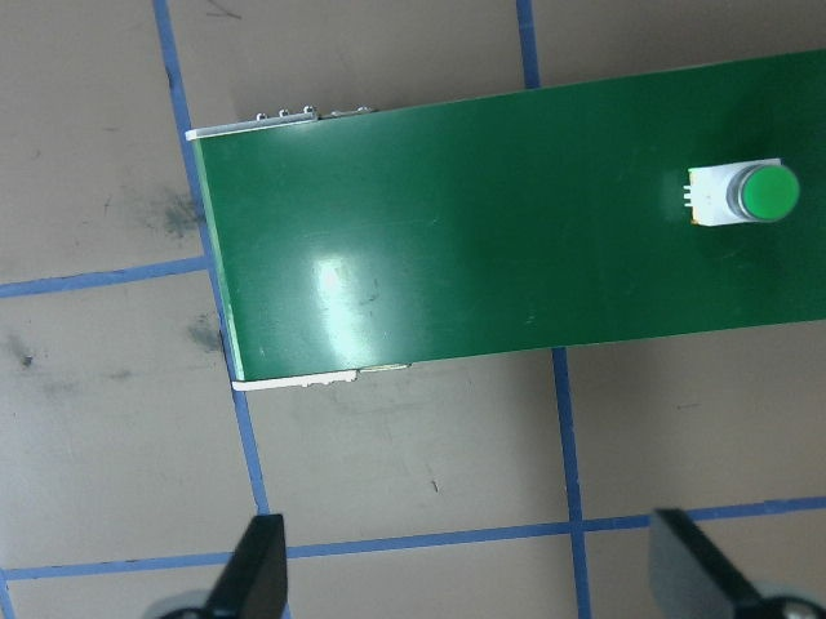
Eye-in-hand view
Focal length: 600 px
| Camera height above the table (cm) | 42.2 |
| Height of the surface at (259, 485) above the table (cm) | 0.0 |
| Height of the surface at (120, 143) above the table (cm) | 0.0 |
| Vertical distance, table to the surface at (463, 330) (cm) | 6.8 |
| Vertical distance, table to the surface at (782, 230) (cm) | 6.5 |
